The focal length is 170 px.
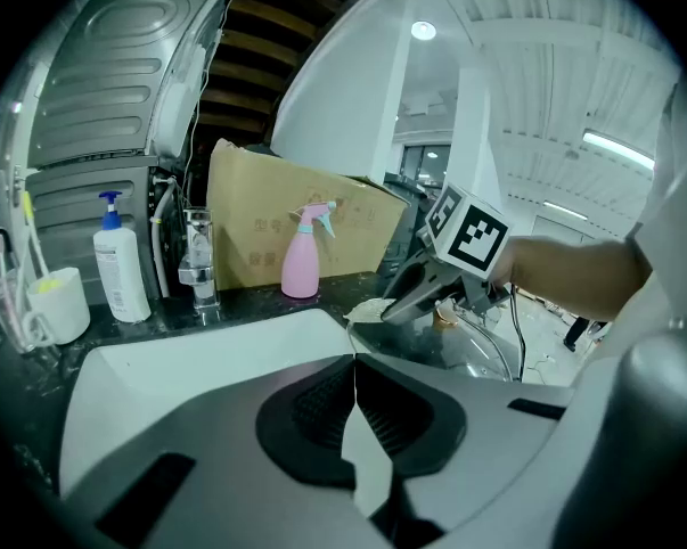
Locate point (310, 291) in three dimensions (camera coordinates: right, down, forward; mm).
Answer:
(-73, 36, 375)

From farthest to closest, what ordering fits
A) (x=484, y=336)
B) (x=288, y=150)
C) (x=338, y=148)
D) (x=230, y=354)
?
(x=288, y=150) → (x=338, y=148) → (x=484, y=336) → (x=230, y=354)

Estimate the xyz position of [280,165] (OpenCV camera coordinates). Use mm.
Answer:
(-118, -202, 280)

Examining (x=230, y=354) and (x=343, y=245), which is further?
(x=343, y=245)

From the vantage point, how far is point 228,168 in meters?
0.244

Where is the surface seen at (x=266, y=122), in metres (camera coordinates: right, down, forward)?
(-0.866, -1.668, 1.431)

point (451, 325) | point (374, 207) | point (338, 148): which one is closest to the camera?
point (451, 325)

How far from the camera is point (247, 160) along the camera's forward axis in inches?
9.65

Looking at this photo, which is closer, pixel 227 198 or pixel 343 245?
pixel 227 198

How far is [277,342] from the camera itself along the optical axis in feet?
0.841

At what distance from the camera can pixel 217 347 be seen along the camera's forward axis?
0.703ft

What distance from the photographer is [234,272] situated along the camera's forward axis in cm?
33.7

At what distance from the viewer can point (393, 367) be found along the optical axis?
3.30 inches

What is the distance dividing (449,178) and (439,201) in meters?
1.382

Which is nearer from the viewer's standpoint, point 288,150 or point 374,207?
point 374,207

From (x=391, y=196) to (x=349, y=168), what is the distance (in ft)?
1.500

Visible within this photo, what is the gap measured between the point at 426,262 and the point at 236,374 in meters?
0.292

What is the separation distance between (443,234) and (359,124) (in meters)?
0.913

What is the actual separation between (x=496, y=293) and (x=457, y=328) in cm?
18.0

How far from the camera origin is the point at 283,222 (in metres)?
0.341

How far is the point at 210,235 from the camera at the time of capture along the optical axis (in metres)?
0.232

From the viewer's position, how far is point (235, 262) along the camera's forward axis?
0.328 meters

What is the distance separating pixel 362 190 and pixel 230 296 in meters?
0.391
